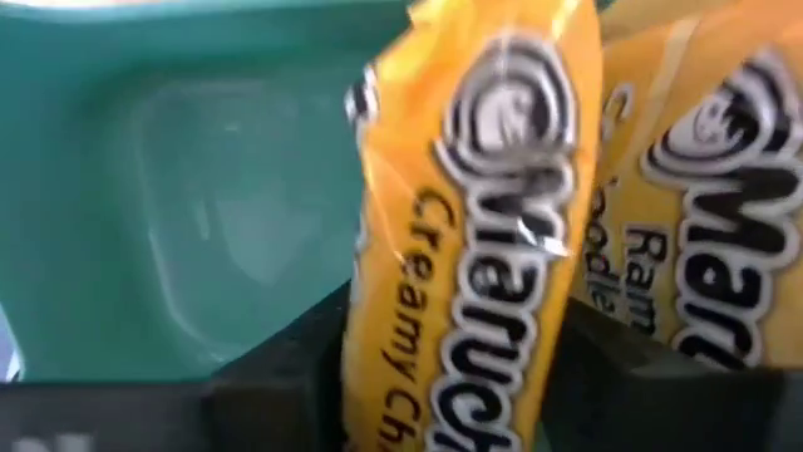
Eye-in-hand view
<question>What vertical correction in the tool frame aligns the tool tip with the yellow packet at (464, 215)? Answer in a sentence.</question>
<answer>The TCP, moving up or down in the tool frame to center on the yellow packet at (464, 215), needs to go 3.7 cm up.</answer>
